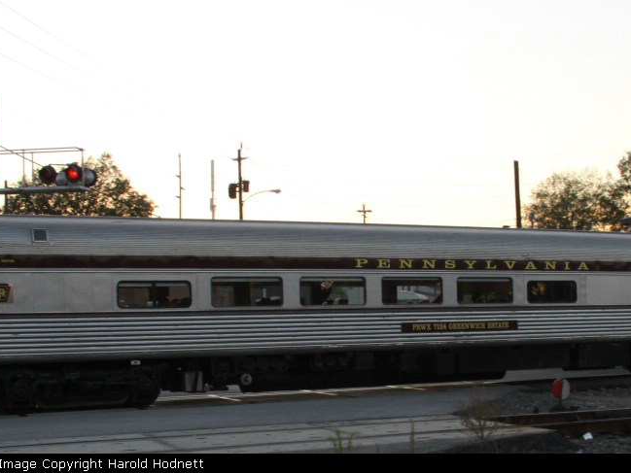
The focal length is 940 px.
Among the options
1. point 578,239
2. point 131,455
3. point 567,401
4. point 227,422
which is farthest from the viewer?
point 578,239

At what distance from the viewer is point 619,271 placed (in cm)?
1955

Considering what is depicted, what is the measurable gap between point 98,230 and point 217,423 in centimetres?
385

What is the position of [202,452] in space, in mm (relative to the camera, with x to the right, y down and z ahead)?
(-1240, 2375, 10410)

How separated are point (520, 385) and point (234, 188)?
94.4 ft

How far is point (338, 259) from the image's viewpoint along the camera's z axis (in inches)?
657

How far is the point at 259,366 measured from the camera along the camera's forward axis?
16.3 m

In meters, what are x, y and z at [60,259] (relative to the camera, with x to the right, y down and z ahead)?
(-3.94, 0.36, 14.71)

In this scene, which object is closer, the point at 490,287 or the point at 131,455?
the point at 131,455

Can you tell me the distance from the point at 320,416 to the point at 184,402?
3623 mm

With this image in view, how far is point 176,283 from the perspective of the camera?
15.4 meters

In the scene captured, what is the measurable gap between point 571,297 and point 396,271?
13.7ft

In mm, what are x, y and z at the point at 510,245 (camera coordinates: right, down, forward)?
(3841, 172, 18407)

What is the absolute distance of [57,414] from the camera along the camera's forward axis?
14.4m

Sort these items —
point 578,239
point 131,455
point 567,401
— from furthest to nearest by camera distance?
point 578,239
point 567,401
point 131,455

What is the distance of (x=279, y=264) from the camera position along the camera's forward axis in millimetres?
16167

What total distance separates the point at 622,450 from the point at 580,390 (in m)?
6.39

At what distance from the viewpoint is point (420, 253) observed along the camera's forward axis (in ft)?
57.1

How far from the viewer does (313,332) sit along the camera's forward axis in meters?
16.4

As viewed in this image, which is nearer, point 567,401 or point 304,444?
point 304,444

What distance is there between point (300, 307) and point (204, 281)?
178 centimetres

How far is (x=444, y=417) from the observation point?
14002mm

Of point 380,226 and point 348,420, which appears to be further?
point 380,226
